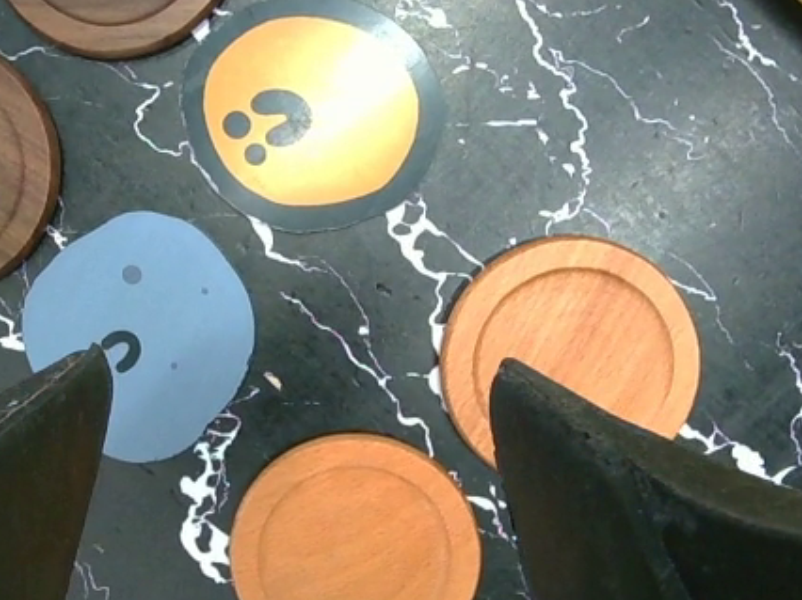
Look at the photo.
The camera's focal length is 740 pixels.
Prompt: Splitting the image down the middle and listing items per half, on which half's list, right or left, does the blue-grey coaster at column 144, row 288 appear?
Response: left

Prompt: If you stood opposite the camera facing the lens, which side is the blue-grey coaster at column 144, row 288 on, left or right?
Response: right

